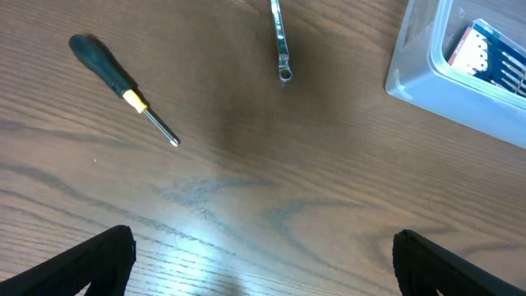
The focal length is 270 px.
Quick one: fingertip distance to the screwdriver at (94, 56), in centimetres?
~27 centimetres
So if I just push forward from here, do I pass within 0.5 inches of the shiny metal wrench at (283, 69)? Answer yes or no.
no
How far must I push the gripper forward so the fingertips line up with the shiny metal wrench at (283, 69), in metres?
~0.23 metres
